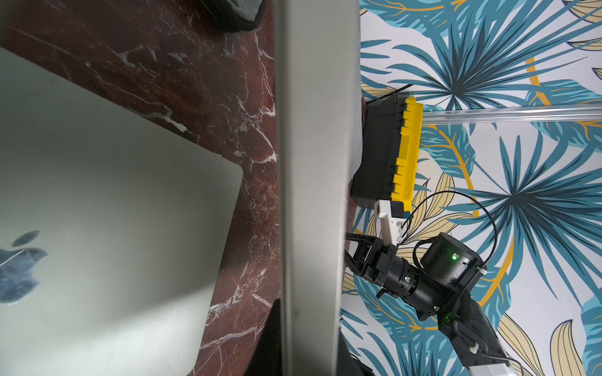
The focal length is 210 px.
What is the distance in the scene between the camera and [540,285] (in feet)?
1.88

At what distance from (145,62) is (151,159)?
0.239 feet

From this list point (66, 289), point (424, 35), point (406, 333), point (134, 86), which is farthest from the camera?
point (406, 333)

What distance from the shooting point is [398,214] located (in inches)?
15.18

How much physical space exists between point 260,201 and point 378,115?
60.2 centimetres

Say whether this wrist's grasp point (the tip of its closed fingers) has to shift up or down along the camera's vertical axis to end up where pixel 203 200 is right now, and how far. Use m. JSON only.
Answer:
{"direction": "up", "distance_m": 0.038}

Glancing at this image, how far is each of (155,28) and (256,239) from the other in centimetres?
24.4

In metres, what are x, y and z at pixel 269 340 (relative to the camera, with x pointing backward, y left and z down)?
(-0.069, 0.010, 0.047)

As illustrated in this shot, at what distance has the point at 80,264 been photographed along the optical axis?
0.15 m

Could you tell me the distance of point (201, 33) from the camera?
8.07 inches

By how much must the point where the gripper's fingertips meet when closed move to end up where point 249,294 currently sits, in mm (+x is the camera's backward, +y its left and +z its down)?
(-213, 74, 96)

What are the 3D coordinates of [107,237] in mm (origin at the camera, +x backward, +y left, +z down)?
(-157, 144, 35)

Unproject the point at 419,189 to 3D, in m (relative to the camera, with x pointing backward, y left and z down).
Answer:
(-0.770, -0.437, 0.008)

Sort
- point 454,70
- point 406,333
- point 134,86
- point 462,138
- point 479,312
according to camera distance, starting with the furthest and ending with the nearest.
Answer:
point 462,138
point 406,333
point 454,70
point 479,312
point 134,86

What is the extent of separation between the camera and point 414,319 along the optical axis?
2.227 ft

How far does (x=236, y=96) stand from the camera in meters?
0.25

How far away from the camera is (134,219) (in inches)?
6.72

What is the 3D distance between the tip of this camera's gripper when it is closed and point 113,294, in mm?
158

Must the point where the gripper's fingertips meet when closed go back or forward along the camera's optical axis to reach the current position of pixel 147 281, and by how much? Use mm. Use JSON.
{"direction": "forward", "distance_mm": 82}

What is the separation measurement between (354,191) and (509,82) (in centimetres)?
52.2

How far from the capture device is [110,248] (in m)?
0.16

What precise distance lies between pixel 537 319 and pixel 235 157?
2.808ft

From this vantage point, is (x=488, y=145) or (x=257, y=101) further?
(x=488, y=145)

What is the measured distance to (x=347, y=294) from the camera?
0.79 meters

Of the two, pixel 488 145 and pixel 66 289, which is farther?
pixel 488 145

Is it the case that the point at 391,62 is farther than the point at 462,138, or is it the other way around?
the point at 462,138

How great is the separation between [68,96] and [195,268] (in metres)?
0.16
